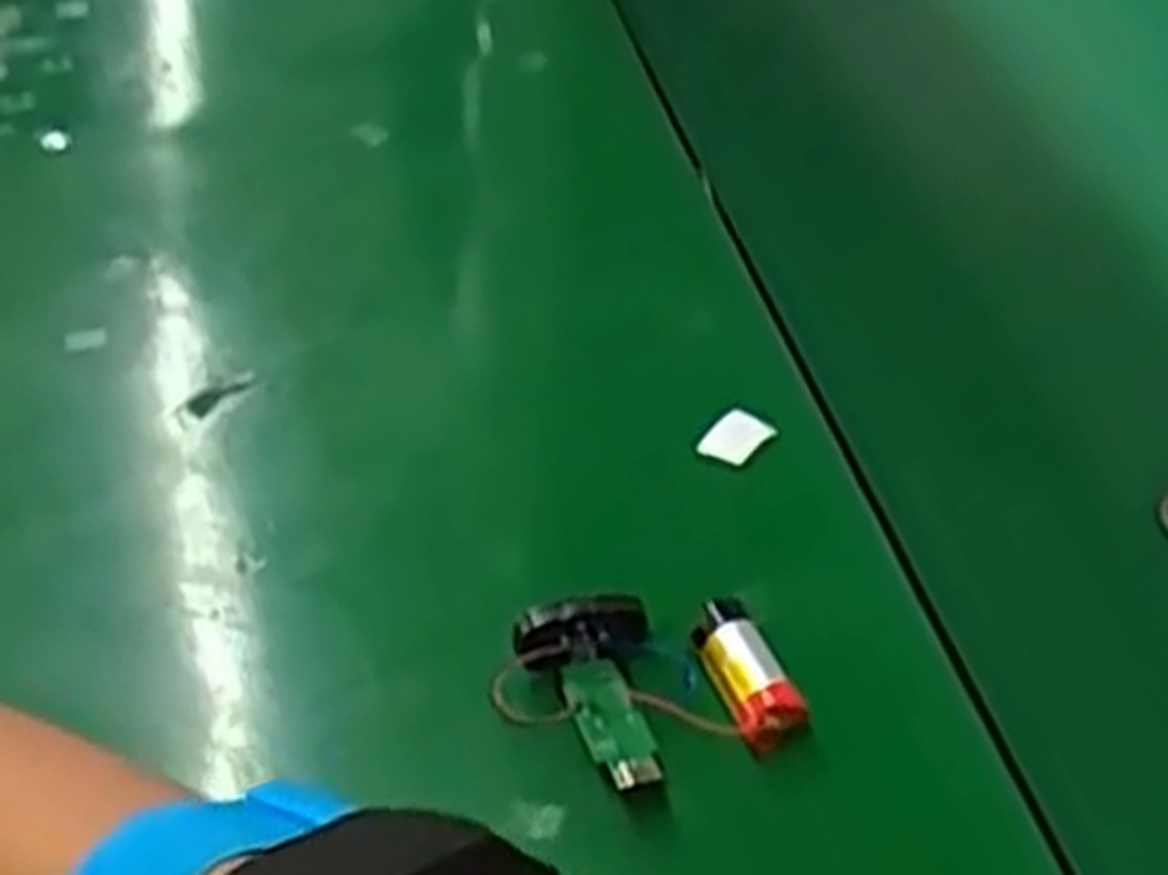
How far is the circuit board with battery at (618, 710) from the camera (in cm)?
40.0
